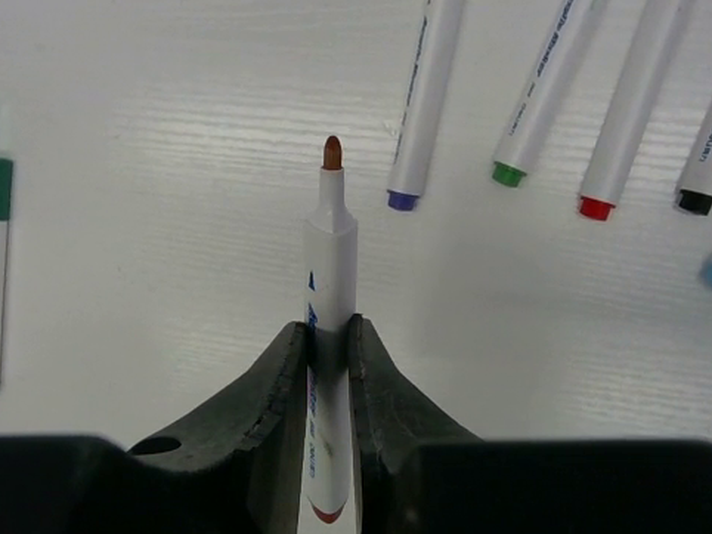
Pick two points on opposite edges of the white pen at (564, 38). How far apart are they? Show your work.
Real span ≈ 1.5 cm
Endpoints: (548, 31), (585, 48)
Span in the image = √((585 - 548)² + (48 - 31)²) = 41 px
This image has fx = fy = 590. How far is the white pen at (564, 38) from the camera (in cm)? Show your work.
Distance from the camera = focal length × real span / span in the image = 590 × 1.5 / 41 = 21.6 cm
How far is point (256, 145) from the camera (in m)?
0.25
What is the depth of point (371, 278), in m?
0.24
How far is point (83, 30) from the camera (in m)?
0.26
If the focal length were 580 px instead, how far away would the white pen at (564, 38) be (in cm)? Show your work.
Distance from the camera = focal length × real span / span in the image = 580 × 1.5 / 41 = 21.2 cm
